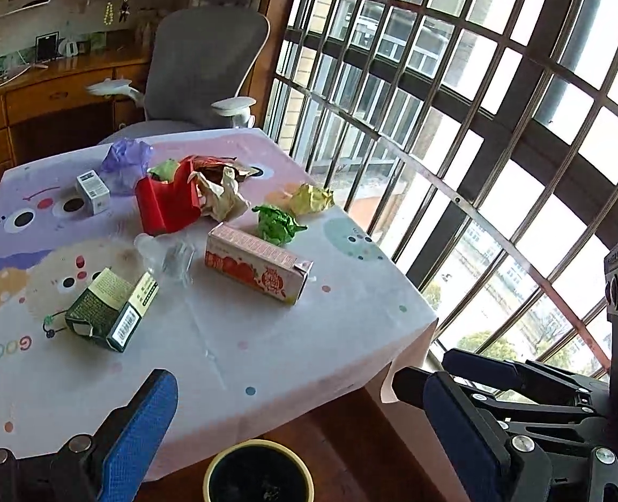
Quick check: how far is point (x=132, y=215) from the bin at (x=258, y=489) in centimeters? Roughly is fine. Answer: About 80 cm.
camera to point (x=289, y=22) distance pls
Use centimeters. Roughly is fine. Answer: About 109 cm.
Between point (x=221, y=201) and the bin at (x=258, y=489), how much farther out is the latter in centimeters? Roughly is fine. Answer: About 23 cm.
